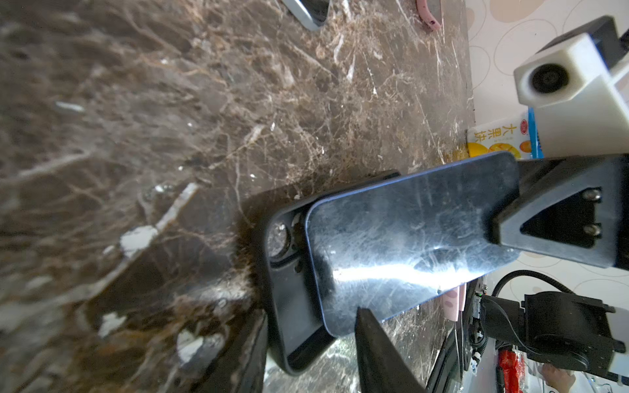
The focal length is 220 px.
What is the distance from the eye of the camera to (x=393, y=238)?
12.1 cm

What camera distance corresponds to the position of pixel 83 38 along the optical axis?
0.204 feet

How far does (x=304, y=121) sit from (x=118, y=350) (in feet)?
0.372

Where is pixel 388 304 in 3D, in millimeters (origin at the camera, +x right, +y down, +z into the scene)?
(43, 57, 124)

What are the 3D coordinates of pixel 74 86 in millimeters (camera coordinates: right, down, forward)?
(-65, -28, 60)

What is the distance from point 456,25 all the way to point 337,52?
1.440 feet

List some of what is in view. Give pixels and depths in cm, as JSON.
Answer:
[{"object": "black phone case", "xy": [286, 278], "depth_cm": 10.6}]

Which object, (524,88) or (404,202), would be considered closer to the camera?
(404,202)

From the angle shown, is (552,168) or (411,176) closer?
(411,176)

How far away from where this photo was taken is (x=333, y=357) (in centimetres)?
13.3

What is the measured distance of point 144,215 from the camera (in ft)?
0.231

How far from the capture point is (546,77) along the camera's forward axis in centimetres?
14.8

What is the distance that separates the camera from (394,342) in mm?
190

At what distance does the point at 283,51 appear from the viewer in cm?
11.4

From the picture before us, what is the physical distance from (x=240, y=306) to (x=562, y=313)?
44.0 centimetres

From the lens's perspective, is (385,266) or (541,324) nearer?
(385,266)

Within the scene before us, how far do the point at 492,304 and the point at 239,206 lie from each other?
1.440ft

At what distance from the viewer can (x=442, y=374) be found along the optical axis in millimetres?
273
